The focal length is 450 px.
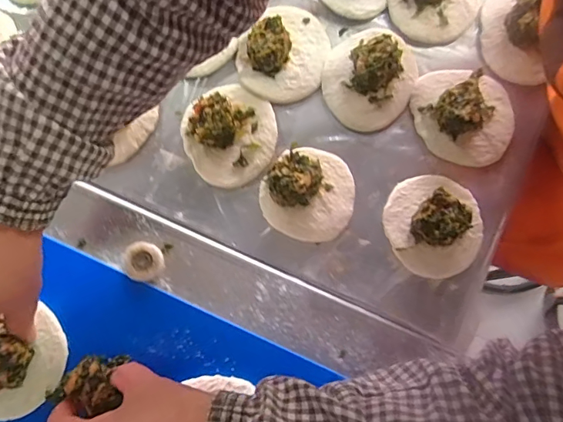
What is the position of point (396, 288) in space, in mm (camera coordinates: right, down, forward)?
(100, 68, 391)

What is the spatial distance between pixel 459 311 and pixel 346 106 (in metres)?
0.212

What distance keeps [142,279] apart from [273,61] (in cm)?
22.7

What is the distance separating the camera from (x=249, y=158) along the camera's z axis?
1.362ft

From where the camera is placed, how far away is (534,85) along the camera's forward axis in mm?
416

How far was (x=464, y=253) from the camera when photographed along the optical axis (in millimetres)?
390

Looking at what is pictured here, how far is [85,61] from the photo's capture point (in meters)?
0.244

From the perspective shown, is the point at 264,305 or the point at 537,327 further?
the point at 537,327

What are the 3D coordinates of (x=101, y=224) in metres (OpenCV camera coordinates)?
(-0.152, 0.011, 0.377)

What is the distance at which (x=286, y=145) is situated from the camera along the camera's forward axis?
423 mm

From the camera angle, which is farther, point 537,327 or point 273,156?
point 537,327

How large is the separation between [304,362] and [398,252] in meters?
0.125

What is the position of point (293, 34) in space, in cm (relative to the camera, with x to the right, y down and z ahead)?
(1.1, -17.6, 44.5)

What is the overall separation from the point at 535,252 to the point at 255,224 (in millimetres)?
296

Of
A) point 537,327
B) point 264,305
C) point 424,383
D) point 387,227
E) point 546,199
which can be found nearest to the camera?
point 424,383

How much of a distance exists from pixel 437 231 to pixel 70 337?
31.1 cm

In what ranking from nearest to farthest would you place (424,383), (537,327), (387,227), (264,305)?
(424,383) → (264,305) → (387,227) → (537,327)

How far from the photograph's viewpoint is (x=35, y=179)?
0.261m

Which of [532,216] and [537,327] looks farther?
[537,327]

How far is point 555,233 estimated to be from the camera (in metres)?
0.449

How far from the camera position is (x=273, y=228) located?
408mm

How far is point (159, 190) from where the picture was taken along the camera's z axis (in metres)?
0.419

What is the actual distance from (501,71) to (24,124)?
0.402 m
